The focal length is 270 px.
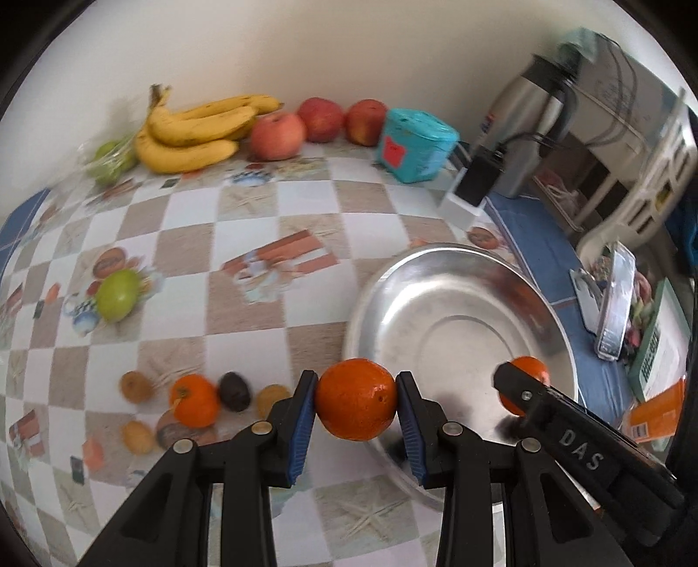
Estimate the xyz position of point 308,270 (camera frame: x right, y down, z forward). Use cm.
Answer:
(-3.9, -3.2, 23.2)

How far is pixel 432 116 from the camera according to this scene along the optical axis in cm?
28.1

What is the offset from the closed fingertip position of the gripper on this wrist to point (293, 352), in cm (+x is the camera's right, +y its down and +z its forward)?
(-4.4, -0.1, 6.6)

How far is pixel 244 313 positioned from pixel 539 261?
37.8 cm

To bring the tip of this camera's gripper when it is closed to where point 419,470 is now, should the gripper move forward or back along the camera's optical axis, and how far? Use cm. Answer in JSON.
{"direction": "back", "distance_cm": 6.4}

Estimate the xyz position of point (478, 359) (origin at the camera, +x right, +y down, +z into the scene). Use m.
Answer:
(0.113, 0.047, 0.221)

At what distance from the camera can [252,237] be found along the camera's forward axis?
238 mm

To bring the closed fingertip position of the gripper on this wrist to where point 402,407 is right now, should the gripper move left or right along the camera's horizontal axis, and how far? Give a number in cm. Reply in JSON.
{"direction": "right", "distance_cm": 1.9}

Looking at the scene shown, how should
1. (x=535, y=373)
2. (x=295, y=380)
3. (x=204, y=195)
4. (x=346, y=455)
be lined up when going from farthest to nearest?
(x=204, y=195), (x=295, y=380), (x=346, y=455), (x=535, y=373)

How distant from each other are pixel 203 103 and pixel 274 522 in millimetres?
540

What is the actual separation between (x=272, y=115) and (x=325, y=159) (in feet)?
0.319

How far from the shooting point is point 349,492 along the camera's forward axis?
0.503ft

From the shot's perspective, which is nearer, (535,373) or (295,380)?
(535,373)

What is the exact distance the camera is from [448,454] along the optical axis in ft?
0.220

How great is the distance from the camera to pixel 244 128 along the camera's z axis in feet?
0.918

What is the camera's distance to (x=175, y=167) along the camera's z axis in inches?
10.04

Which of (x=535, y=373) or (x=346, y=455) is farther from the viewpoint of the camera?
(x=346, y=455)

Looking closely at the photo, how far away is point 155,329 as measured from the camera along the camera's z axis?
179 millimetres

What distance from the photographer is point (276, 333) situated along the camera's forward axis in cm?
20.0

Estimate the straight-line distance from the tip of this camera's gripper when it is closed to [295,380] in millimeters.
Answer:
72

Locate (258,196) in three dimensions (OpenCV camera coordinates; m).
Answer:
(-0.105, -0.122, 0.264)

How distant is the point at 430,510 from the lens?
152mm

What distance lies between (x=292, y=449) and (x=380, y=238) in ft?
0.752

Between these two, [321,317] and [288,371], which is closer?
[288,371]

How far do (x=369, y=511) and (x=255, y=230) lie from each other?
0.854ft

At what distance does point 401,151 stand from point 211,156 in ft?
0.789

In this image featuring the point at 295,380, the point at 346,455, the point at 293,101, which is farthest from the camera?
the point at 293,101
